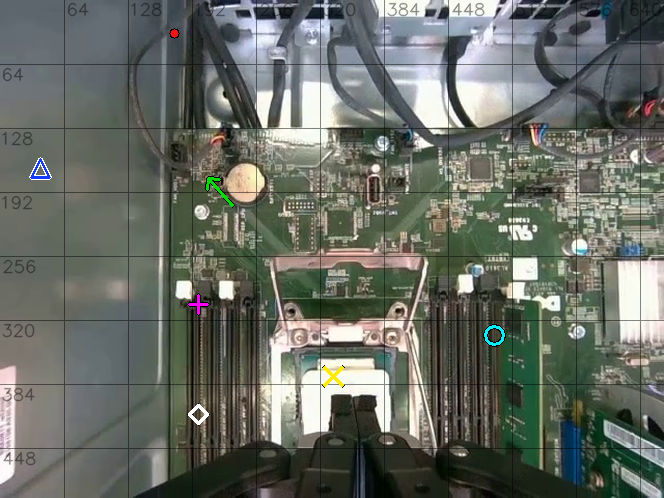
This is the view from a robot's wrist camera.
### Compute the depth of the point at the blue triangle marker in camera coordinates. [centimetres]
11.6 cm.

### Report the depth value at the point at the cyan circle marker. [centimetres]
20.7 cm or so.

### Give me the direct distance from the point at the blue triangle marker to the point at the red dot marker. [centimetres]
The distance is about 13.5 cm.

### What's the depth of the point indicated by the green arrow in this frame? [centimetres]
I'd say 21.5 cm.

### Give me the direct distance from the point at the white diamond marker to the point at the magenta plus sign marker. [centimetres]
It comes to 5.6 cm.

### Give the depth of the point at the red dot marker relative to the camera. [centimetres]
The camera is 21.5 cm from the point at the red dot marker.

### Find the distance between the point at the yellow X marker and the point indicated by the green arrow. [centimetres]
Straight line: 11.9 cm.

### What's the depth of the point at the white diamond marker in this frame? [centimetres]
The depth is 20.9 cm.

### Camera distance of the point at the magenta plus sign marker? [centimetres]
20.7 cm.

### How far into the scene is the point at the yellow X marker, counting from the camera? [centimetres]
It's about 20.3 cm away.

